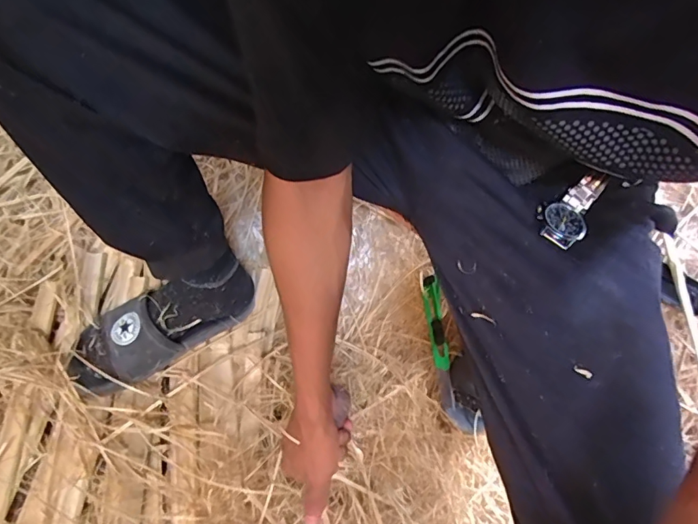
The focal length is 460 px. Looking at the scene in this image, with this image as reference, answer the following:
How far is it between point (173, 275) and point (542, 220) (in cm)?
40.8

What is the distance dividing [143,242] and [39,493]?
0.359 m

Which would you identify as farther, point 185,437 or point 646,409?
point 185,437

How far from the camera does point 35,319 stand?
636 millimetres

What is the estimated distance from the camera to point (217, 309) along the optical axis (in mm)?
623

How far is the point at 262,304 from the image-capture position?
0.709 meters

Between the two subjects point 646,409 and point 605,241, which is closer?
point 646,409

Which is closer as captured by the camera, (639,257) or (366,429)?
(639,257)

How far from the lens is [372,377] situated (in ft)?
2.261

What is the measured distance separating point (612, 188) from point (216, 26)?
362mm

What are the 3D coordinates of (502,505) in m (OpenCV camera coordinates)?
(0.222, 0.353, 0.669)

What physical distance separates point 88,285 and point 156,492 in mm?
302

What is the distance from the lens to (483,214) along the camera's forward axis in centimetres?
37.5

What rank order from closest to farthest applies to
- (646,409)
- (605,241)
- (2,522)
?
(646,409), (605,241), (2,522)

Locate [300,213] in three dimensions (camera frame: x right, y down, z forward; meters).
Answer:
(-0.040, -0.040, 0.374)

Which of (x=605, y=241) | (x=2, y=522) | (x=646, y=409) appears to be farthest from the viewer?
(x=2, y=522)

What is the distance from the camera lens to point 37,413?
0.592m

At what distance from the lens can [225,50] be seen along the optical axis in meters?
0.371

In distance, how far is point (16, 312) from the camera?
62.8 cm

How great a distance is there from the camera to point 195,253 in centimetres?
53.7

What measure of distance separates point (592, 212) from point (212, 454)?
529 millimetres

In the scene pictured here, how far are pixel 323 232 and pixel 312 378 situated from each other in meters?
0.142

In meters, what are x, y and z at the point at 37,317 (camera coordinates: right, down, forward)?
(-0.437, 0.077, 0.639)
